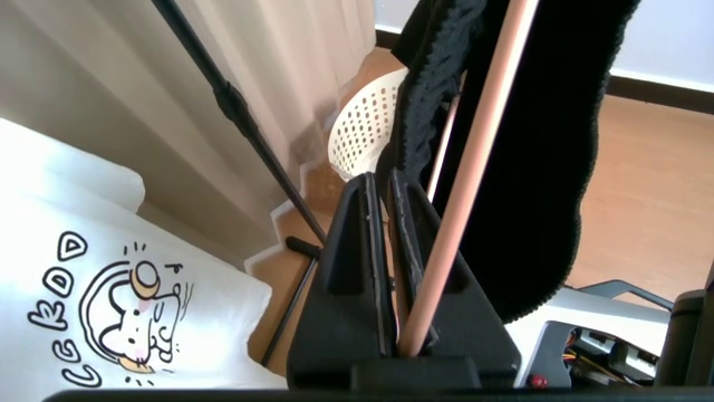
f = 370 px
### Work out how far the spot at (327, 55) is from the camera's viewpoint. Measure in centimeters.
124.2 centimeters, roughly.

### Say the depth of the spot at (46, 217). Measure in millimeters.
374 millimeters.

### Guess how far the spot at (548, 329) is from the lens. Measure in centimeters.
Close to 81.2 centimeters.

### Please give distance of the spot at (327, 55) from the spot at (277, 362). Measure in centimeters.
Around 100.9 centimeters, point to point.

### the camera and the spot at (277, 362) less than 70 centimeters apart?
No.

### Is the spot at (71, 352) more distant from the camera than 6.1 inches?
Yes.

